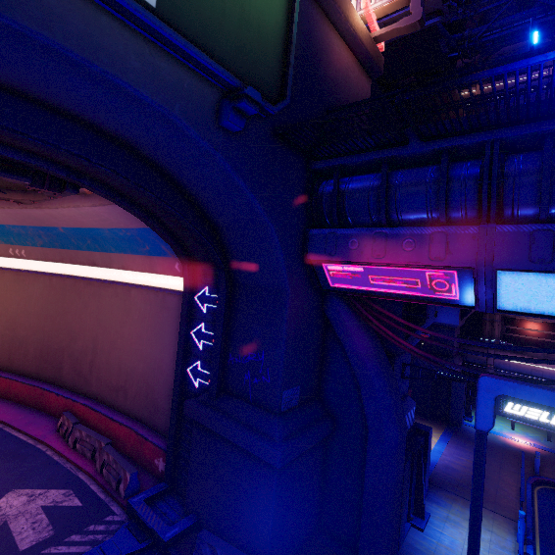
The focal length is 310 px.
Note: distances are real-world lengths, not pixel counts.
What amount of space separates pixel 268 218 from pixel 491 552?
1364 cm

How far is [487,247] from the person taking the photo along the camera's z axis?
7.10 metres

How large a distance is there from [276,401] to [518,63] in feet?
31.8

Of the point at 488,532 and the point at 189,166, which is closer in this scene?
the point at 189,166

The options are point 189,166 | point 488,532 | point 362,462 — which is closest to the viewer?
point 189,166

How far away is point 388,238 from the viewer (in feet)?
28.0

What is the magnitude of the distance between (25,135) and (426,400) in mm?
25071

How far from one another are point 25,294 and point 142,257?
34.9ft

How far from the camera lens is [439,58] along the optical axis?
61.6ft

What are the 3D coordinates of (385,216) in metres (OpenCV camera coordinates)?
(3.05, -1.74, 8.76)

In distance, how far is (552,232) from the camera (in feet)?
21.1

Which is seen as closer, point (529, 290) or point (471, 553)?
point (471, 553)

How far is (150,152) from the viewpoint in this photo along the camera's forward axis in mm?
7972

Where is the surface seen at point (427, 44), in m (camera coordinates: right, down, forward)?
(8.77, -13.69, 17.79)

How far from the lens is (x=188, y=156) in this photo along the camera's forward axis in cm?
764

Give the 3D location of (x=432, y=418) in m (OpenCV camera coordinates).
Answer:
(10.50, 9.46, 21.63)

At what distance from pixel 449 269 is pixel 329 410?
664 cm

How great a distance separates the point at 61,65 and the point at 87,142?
241cm

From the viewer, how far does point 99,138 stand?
7.52 m

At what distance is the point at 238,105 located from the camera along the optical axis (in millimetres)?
6739

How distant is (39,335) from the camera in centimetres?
1909

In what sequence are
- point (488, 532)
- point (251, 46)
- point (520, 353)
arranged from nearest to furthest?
point (251, 46) → point (488, 532) → point (520, 353)

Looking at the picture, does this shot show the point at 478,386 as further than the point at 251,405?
No
